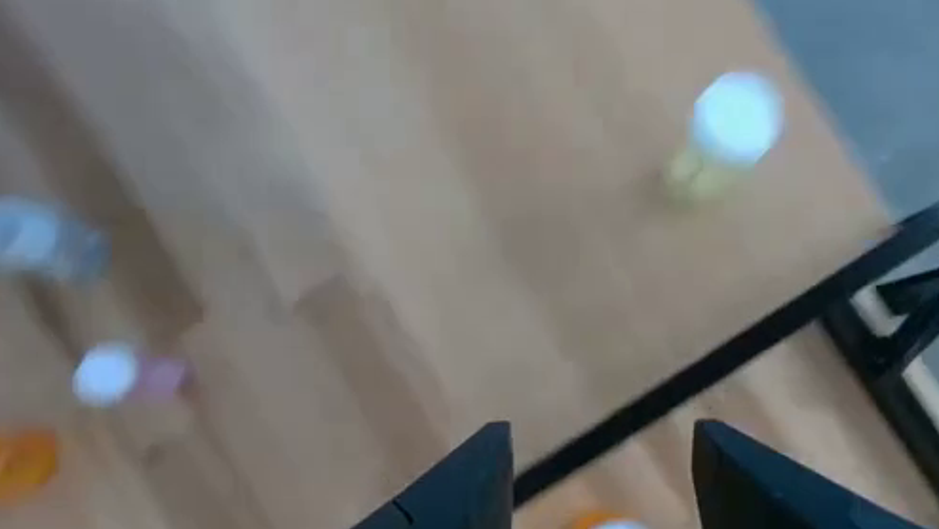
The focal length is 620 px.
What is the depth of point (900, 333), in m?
0.384
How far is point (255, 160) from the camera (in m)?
0.389
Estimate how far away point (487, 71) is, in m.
0.256
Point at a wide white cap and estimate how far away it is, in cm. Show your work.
Position in the image: (109, 370)
Endpoints: (105, 343), (105, 406)
Size in the image = 406 - 343 = 63 px
True size ~ 3.2 cm
Depth = focal length * true size / size in the image = 620 * 3.2 / 63 = 31.5 cm
